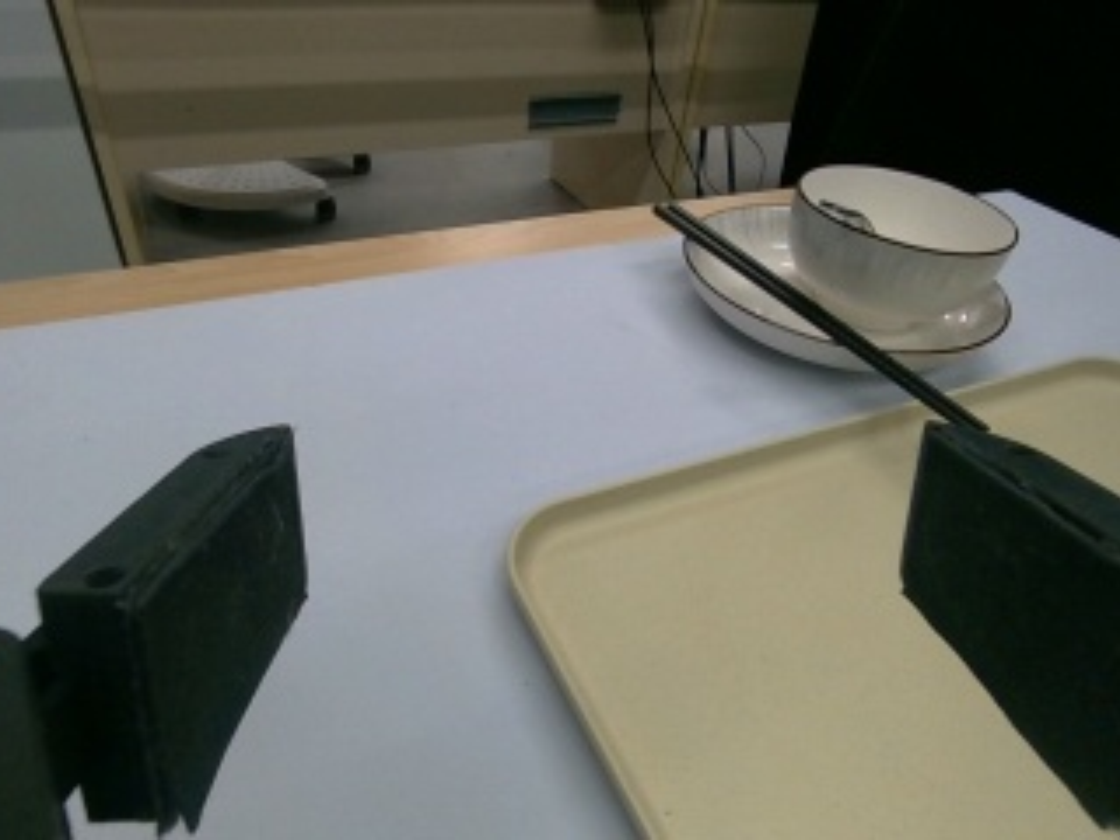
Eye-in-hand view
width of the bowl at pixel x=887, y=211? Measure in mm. 99 mm
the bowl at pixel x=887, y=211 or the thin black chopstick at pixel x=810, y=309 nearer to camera the thin black chopstick
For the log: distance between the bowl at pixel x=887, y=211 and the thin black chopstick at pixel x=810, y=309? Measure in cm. 12.4 cm
